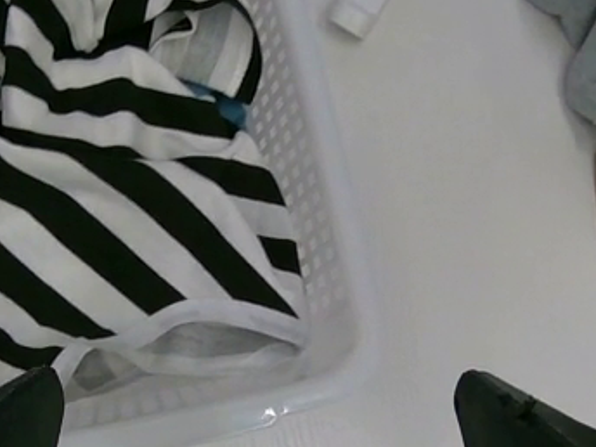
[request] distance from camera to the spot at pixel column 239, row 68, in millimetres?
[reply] The spot at pixel column 239, row 68 sits about 387 mm away.
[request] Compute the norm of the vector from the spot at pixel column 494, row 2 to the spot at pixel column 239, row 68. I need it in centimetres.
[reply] 26.0 cm or so.
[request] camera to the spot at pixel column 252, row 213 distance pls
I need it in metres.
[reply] It's about 0.369 m away.
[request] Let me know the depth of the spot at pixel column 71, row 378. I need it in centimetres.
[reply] Maybe 36.9 cm.
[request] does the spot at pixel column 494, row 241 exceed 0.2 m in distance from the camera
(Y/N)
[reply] Y
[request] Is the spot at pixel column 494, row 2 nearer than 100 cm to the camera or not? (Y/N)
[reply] Y
